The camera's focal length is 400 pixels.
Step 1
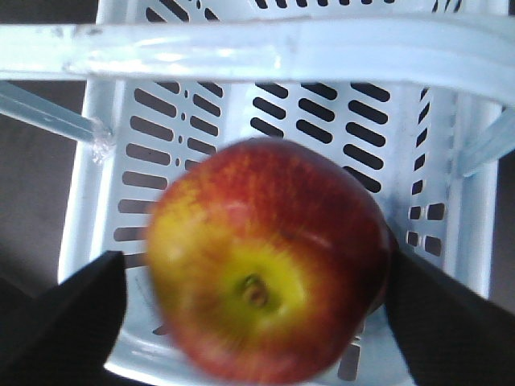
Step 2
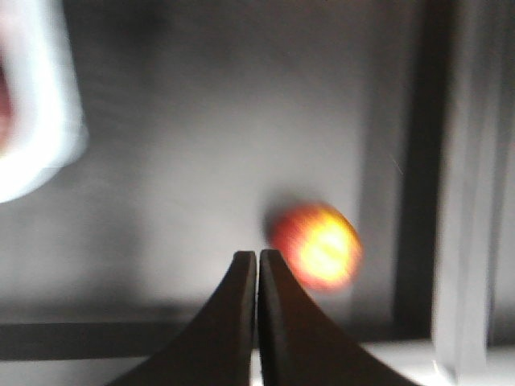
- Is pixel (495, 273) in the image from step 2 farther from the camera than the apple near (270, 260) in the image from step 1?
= yes
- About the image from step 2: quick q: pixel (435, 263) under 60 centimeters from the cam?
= yes
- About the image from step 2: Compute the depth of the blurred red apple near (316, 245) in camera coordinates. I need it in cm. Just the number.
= 31.5
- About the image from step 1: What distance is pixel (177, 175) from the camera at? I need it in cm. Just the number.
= 25.0
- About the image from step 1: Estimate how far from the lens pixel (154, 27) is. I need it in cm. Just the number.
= 11.0
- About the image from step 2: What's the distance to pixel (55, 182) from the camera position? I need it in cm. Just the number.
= 35.5
